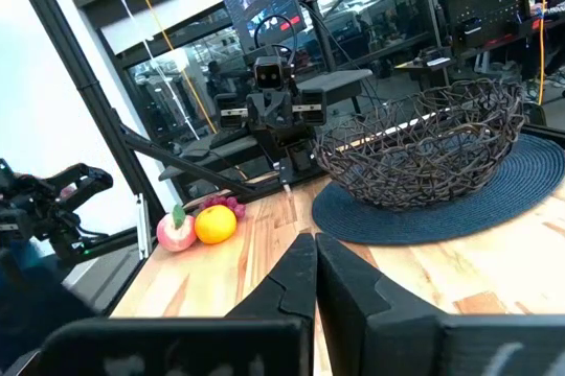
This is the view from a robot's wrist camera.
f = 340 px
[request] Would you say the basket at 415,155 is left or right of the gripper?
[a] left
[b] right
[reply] b
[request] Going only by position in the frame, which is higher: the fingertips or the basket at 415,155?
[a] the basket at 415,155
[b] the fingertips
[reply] a
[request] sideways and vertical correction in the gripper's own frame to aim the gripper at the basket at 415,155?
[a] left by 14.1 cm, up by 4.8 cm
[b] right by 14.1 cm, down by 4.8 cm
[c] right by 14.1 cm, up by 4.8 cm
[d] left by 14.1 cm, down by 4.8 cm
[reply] b
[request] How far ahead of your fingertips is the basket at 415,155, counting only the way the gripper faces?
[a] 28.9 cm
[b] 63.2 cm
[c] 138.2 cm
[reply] a
